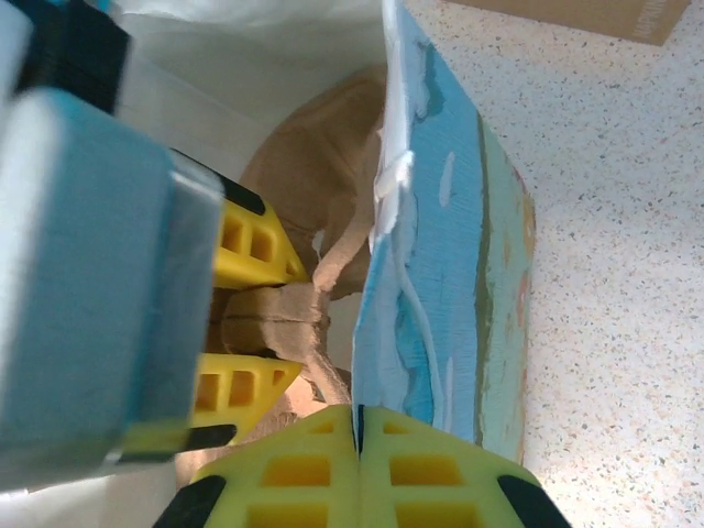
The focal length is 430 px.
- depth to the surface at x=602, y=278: 32.5 centimeters
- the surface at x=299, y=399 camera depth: 17.2 centimeters
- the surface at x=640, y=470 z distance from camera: 29.6 centimeters
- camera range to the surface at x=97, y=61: 4.7 centimeters
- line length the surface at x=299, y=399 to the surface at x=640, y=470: 26.8 centimeters
